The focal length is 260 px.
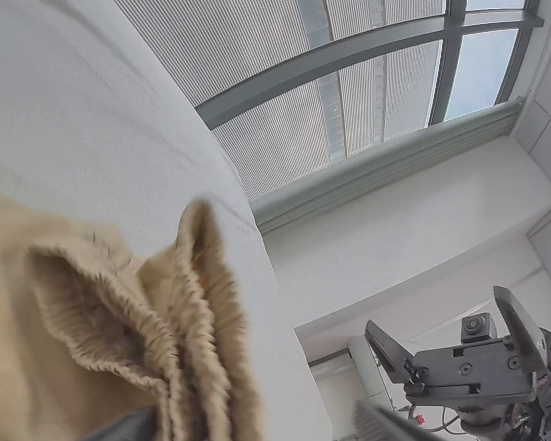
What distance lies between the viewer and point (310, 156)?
1.806 m

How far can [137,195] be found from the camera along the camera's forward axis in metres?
0.308

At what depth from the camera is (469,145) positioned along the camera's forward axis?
202.7cm

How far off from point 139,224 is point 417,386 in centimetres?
32.9

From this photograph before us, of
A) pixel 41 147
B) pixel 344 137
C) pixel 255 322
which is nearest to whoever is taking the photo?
pixel 41 147

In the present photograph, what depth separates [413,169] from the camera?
2.034 m

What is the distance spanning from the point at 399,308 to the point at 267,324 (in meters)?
2.180

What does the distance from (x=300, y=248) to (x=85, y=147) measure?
1.849m

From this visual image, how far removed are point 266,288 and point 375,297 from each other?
137.8 centimetres

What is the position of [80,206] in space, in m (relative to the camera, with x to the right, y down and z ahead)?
(-0.175, -0.020, 0.200)

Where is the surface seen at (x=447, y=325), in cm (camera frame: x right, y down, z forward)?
(170.2, 93.7, 214.4)

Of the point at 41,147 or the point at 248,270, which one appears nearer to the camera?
the point at 41,147

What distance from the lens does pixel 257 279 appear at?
745 millimetres

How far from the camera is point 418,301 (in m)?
2.303

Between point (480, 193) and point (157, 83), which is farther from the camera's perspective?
point (480, 193)

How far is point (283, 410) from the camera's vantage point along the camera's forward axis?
0.424 m

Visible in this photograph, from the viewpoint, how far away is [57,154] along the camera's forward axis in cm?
19.6

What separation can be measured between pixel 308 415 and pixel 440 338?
2.220m

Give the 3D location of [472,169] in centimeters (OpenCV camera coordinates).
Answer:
(171.0, -51.2, 201.4)

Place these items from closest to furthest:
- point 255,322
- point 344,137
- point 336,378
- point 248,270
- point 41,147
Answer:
1. point 41,147
2. point 255,322
3. point 248,270
4. point 344,137
5. point 336,378

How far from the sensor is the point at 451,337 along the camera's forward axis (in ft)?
6.835

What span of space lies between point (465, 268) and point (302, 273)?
5.757ft

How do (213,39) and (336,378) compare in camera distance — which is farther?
(336,378)
